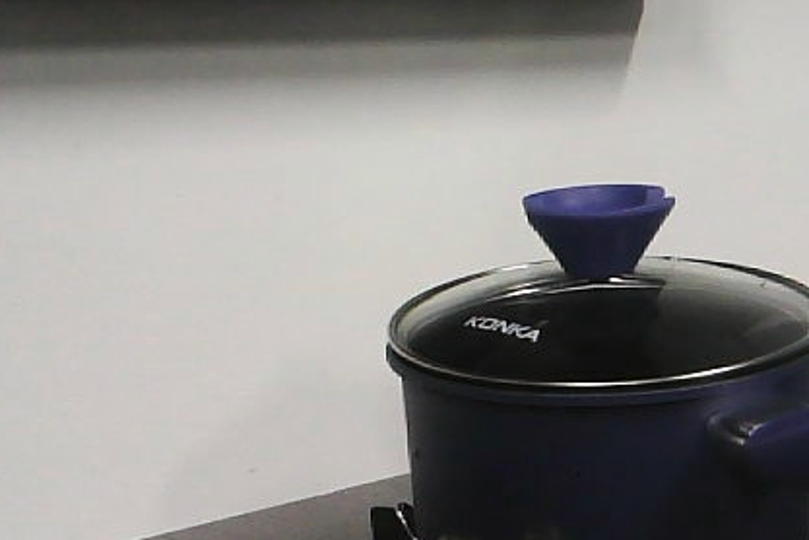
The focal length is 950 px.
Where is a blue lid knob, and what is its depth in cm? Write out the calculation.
Location: (600, 230)
Edges: (538, 232), (656, 232)
Apparent size = 656 − 538 = 118 px
True size ≈ 4.3 cm
Depth = focal length × true size / apparent size = 950 × 4.3 / 118 = 34.6 cm
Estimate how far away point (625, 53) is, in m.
0.651
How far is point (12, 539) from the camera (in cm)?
53.4
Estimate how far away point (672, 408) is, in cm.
28.9
